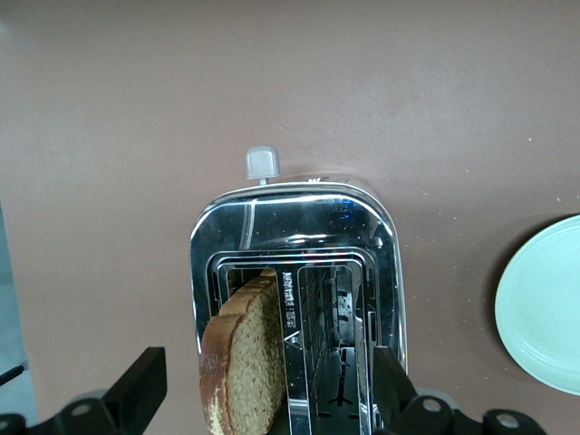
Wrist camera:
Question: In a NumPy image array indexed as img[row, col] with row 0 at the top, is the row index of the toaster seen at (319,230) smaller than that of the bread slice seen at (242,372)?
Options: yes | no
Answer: yes

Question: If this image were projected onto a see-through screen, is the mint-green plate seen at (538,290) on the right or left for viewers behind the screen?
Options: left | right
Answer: left

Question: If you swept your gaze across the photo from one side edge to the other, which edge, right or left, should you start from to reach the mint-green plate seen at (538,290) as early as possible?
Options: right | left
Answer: right

